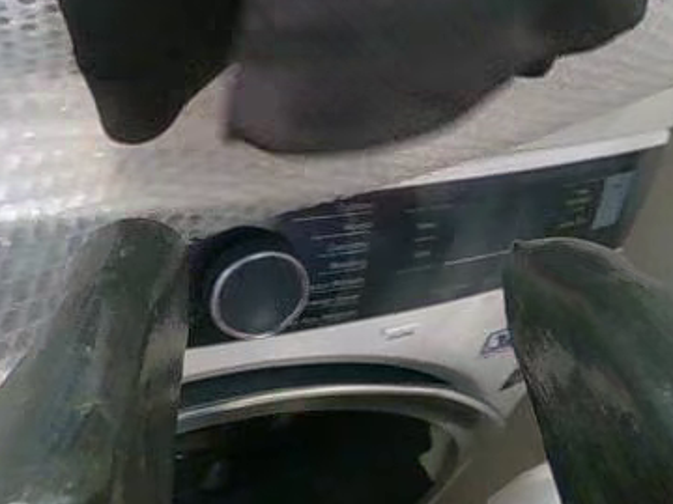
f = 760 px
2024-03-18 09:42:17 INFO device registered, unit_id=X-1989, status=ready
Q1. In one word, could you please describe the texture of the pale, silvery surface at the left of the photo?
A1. Bumpy

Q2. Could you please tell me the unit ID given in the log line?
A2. The unit ID in the log line is X-1989.

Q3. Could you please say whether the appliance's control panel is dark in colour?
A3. Yes, the control panel is dark.

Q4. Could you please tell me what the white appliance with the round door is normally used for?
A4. Doing laundry

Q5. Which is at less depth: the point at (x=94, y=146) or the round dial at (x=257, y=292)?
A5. the point at (x=94, y=146)

